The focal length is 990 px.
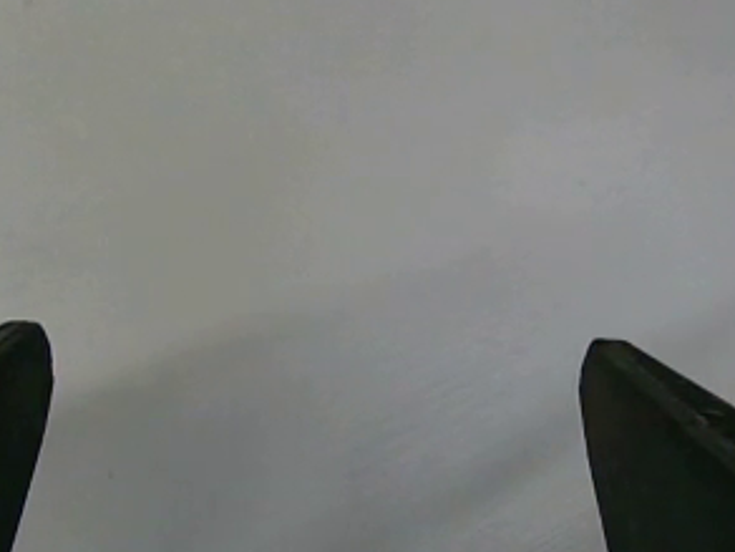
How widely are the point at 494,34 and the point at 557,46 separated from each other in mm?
24

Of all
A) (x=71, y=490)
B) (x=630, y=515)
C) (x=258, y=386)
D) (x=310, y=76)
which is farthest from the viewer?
(x=310, y=76)

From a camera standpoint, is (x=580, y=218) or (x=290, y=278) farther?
(x=580, y=218)

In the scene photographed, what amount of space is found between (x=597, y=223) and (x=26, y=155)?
0.182 m

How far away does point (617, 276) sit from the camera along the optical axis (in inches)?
13.02

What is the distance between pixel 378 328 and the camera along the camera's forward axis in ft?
0.977

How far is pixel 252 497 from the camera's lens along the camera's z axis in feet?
0.908

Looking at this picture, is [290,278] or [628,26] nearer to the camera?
[290,278]

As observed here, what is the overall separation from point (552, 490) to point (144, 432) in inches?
5.01

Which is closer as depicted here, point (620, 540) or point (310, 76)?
point (620, 540)

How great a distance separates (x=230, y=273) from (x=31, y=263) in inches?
2.16

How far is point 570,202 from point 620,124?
0.037 meters

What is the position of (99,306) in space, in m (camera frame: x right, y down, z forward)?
(-0.073, 0.008, 0.270)

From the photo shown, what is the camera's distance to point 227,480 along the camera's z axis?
275mm

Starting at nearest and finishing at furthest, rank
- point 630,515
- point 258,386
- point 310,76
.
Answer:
point 630,515
point 258,386
point 310,76

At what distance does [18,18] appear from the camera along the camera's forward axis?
0.896 ft

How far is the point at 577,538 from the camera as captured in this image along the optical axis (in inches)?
12.24

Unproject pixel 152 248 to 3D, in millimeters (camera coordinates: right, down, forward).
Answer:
(-61, -8, 277)

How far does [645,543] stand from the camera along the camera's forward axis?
12.0 centimetres

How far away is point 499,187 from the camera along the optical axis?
0.320 meters

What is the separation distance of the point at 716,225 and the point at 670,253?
2.3 centimetres

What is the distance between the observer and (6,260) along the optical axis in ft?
0.863

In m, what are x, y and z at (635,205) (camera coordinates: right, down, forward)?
(0.091, -0.024, 0.338)
